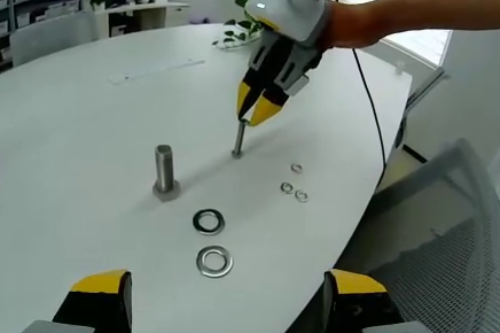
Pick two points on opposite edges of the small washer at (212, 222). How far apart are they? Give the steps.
True size ≈ 3.5 cm
Edges: (193, 222), (224, 222)
Size in the image = 224 − 193 = 31 px
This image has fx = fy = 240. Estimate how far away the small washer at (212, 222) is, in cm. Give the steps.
Distance = focal length × true size / size in the image = 240 × 3.5 / 31 = 27.1 cm
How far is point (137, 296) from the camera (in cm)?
19.7
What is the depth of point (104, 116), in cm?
41.8
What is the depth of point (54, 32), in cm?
74.9
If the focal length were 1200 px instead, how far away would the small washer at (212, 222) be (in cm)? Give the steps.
Distance = focal length × true size / size in the image = 1200 × 3.5 / 31 = 135.5 cm
